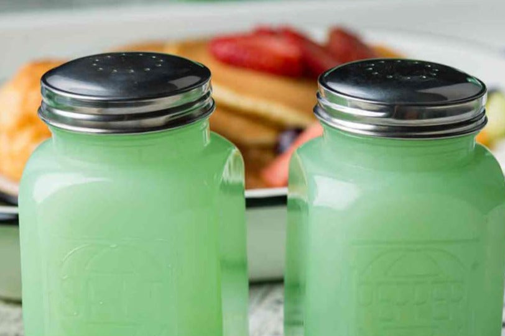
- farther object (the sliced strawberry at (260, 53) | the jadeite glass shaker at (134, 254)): the sliced strawberry
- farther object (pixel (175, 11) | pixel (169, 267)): pixel (175, 11)
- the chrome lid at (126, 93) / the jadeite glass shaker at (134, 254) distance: 4.7 cm
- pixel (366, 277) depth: 46.0 cm
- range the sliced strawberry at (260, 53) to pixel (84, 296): 20.6 cm
